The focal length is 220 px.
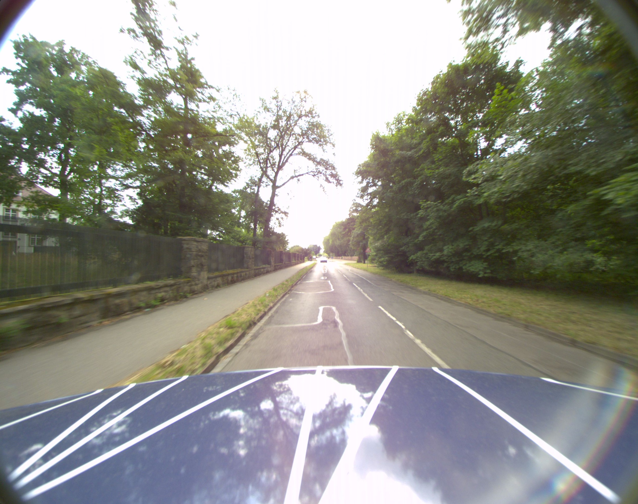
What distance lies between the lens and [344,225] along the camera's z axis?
60.4 meters

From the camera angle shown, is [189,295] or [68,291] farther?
[189,295]

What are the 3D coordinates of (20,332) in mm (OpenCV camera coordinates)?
(-4530, 1179, 3387)

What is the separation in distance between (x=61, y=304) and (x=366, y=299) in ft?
27.8

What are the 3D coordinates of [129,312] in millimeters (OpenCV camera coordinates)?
(-4507, 1378, 5289)

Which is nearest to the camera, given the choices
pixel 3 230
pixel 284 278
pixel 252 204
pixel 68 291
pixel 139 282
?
pixel 3 230

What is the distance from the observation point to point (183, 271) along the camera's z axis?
25.2ft

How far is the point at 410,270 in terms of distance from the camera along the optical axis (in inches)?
862

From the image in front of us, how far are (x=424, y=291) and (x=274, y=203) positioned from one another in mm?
23370

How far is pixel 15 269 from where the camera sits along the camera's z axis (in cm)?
352

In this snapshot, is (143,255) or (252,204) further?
(252,204)

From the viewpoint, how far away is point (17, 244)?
3.51m

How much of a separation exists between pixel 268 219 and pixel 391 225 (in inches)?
636

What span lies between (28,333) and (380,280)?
56.3 feet

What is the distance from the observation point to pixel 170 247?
715 centimetres

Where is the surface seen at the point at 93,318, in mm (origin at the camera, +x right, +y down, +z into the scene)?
(-4548, 1272, 4484)

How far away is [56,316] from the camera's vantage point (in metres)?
3.83

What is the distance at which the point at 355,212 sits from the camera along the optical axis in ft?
200

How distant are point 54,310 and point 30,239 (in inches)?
49.0

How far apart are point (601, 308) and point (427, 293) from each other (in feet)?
17.6

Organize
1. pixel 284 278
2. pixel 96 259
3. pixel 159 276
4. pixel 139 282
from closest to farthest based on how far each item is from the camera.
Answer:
pixel 96 259, pixel 139 282, pixel 159 276, pixel 284 278

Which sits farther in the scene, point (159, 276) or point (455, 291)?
point (455, 291)

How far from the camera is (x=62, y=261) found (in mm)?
4153
